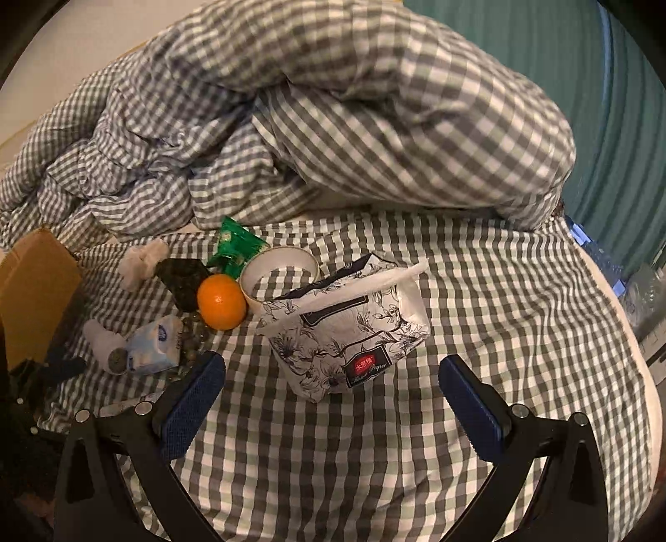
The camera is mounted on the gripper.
Prompt: Compute the norm of the vector from pixel (261,371) to pixel (334,382).
(A) 3.7 centimetres
(B) 7.0 centimetres
Response: B

Prompt: Ranking pixel (406,395) and pixel (340,198) by distance from the camera, which comes out farther?
(A) pixel (406,395)
(B) pixel (340,198)
Response: B

Prompt: Is pixel (334,382) nearer to the camera than pixel (341,209), or the other way round?
(A) pixel (334,382)
(B) pixel (341,209)
Response: A

Prompt: whats closer to the camera pixel (403,157) or pixel (261,371)
(A) pixel (403,157)
(B) pixel (261,371)
Response: A

Prompt: how far away is pixel (115,229) from the camera in this shot
(A) 33.2 centimetres
(B) 15.9 centimetres
Response: A

